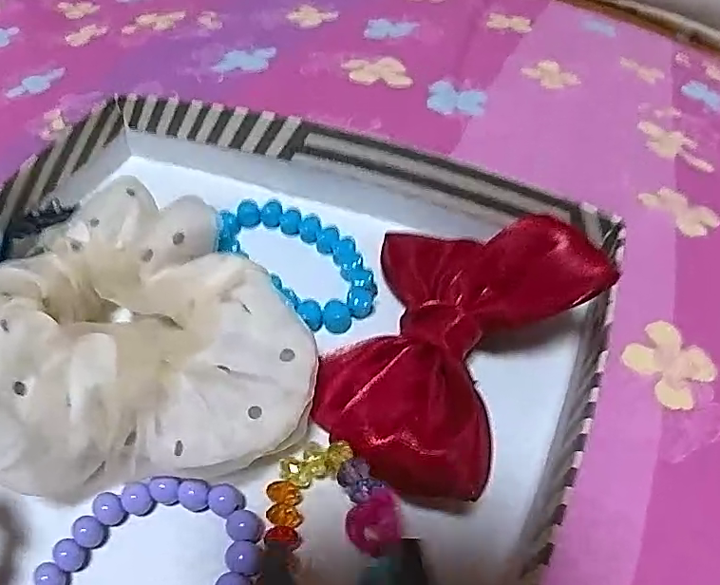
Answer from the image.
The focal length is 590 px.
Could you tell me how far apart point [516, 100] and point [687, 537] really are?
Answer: 10.1 inches.
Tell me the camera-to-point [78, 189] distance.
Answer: 9.6 inches.
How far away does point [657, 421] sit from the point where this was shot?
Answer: 7.1 inches.
